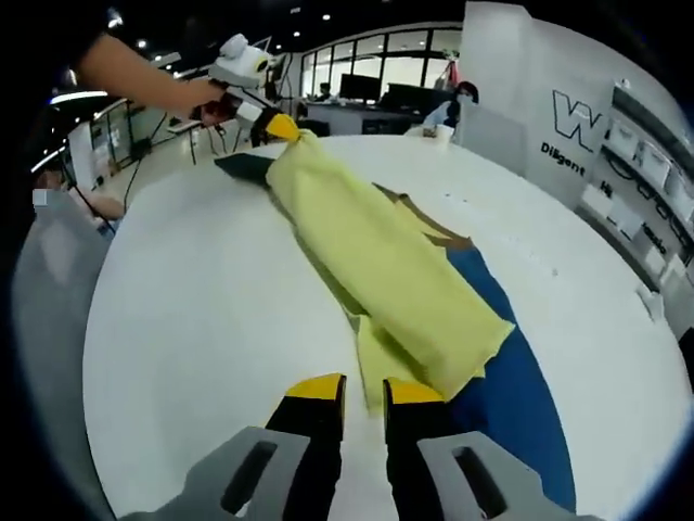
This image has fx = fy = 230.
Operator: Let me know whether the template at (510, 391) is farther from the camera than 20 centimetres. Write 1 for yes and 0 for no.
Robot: 0
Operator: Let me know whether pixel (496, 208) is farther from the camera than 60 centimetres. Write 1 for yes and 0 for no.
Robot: 0
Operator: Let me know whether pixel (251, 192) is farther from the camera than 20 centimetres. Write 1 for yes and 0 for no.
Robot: 1
